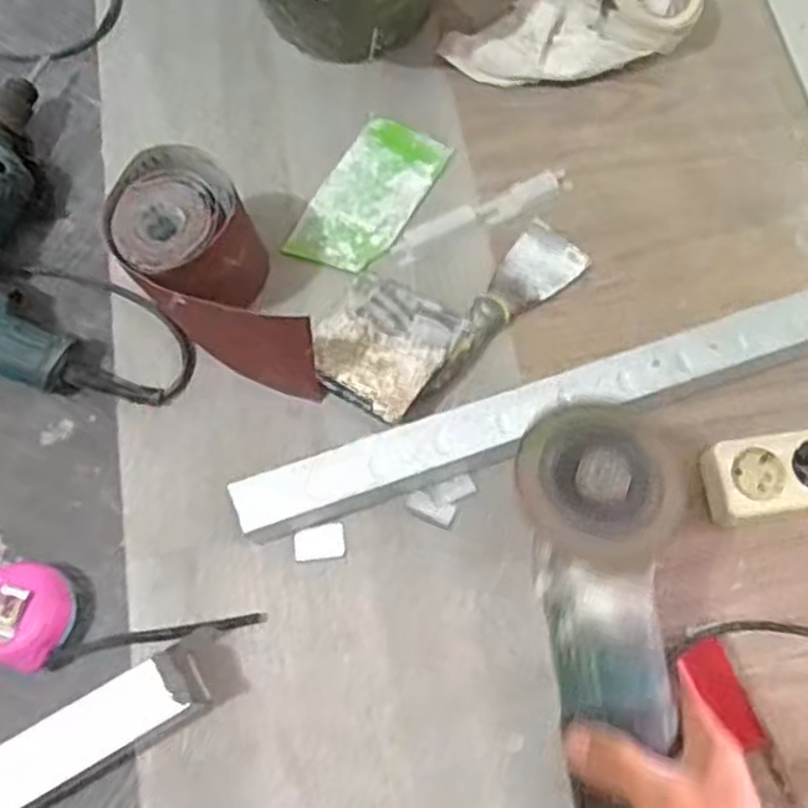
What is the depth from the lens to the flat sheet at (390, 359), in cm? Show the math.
Edge pixels: (415, 291), (340, 396)
Real size across the line of sight ≈ 9.9 cm
Size in pixels = √((415 - 340)² + (396 - 291)²) = 129 px
Focal length ≈ 820 px
Distance from the camera = focal length × real size / size in pixels = 820 × 9.9 / 129 = 62.9 cm
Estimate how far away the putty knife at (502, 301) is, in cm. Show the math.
Edge pixels: (403, 417), (585, 252)
Real size across the line of sight ≈ 19.1 cm
Size in pixels = √((585 - 403)² + (417 - 252)²) = 246 px
Distance from the camera = focal length × real size / size in pixels = 820 × 19.1 / 246 = 63.7 cm
